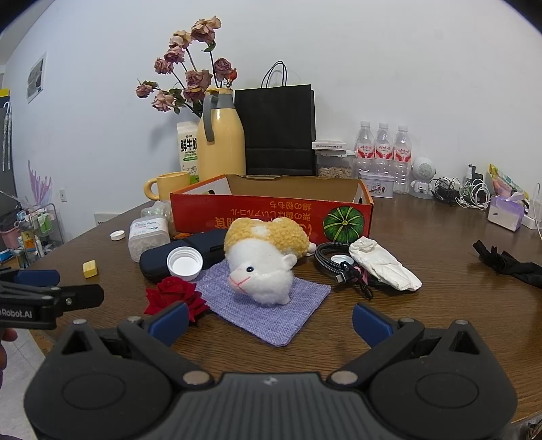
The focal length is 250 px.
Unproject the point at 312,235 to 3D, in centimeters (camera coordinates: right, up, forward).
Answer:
(5.9, 1.2, 36.8)

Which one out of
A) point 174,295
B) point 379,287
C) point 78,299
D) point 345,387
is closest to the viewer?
point 345,387

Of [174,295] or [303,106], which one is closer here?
[174,295]

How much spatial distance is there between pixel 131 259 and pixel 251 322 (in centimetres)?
24.2

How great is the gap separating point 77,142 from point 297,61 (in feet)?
4.212

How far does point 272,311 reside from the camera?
23.4 centimetres

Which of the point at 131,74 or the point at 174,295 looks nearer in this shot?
the point at 174,295

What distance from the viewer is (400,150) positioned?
27.00 inches

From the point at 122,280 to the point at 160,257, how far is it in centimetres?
6.6

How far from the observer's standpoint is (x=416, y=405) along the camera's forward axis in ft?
0.133

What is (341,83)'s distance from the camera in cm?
69.2

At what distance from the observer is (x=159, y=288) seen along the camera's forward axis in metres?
0.227

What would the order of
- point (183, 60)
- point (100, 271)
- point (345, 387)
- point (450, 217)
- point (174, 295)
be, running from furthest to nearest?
point (183, 60) → point (450, 217) → point (100, 271) → point (174, 295) → point (345, 387)

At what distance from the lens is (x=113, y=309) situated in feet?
0.776

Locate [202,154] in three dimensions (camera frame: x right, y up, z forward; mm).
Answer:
(-193, 249, 648)

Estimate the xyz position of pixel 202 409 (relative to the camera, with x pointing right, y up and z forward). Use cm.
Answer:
(-1.5, -3.5, 4.4)

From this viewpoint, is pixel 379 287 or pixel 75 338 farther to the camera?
pixel 379 287

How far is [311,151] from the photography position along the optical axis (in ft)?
2.307

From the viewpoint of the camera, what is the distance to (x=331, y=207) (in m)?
0.342

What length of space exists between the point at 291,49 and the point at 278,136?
350 millimetres

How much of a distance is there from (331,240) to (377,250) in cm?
7.7

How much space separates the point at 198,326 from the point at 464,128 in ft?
3.189

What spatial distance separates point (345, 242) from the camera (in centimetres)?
35.8
